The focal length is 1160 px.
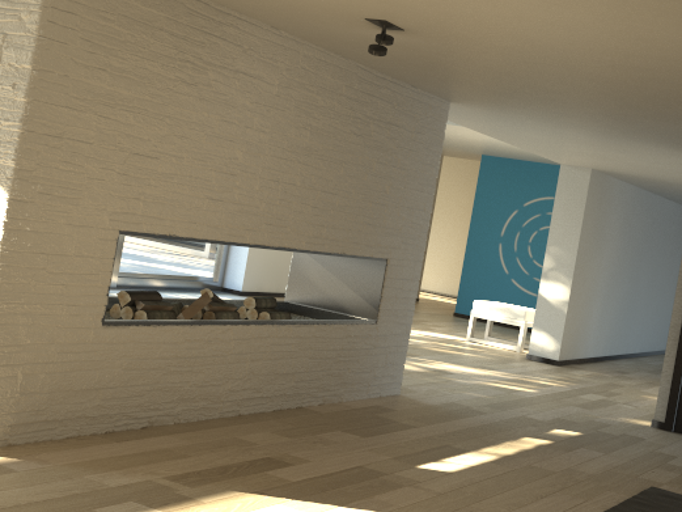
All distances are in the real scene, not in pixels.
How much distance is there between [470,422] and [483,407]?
698 millimetres

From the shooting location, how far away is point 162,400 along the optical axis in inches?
213

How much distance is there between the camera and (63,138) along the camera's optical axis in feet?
15.0

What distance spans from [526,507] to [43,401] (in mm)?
2076

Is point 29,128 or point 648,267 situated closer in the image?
point 29,128

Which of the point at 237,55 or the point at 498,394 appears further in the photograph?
the point at 498,394

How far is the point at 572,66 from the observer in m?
5.23

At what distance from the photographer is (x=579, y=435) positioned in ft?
23.7

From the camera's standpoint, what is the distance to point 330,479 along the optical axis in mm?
4919

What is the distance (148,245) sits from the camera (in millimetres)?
11980

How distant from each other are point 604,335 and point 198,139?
816cm

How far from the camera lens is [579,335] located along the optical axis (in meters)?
11.7

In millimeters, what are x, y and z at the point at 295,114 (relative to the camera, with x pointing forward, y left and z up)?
(5974, 235, 729)

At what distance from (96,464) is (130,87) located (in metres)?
1.53

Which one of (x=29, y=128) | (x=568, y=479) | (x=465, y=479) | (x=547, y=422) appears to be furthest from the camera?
(x=547, y=422)

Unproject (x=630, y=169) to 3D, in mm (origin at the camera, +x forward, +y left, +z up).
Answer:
(10518, -2647, 790)

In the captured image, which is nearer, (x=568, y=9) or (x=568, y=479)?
(x=568, y=9)

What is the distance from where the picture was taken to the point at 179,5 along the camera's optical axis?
502 centimetres

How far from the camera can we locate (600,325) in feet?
40.5

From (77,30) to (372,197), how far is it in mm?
2690

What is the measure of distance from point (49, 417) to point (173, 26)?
172 cm

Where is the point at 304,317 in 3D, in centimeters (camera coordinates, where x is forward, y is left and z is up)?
(737, 23, -39)

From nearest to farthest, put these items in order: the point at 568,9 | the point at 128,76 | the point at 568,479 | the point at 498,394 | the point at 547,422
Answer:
the point at 568,9 → the point at 128,76 → the point at 568,479 → the point at 547,422 → the point at 498,394
